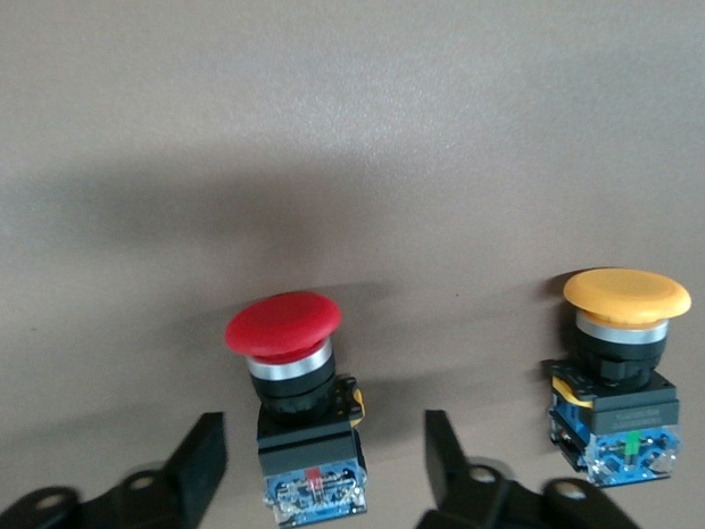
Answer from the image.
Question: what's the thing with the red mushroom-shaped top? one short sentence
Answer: It's a red mushroom-head push button switch.

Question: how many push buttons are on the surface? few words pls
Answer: Two push buttons.

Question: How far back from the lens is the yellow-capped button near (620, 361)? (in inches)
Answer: Approx. 6 inches

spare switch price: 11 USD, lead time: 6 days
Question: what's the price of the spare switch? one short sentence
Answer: The spare switch costs 11 USD.

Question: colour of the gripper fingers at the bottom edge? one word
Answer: Black

